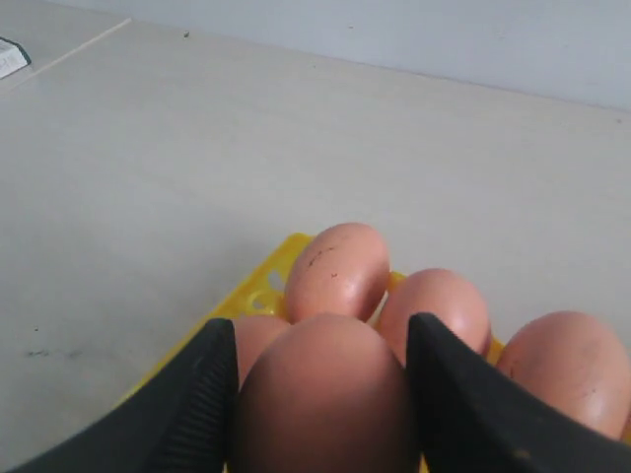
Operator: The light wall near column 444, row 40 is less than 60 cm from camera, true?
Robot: Yes.
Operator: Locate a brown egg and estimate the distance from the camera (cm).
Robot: column 320, row 404, 9.5 cm
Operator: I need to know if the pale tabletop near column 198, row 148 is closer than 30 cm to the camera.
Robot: No.
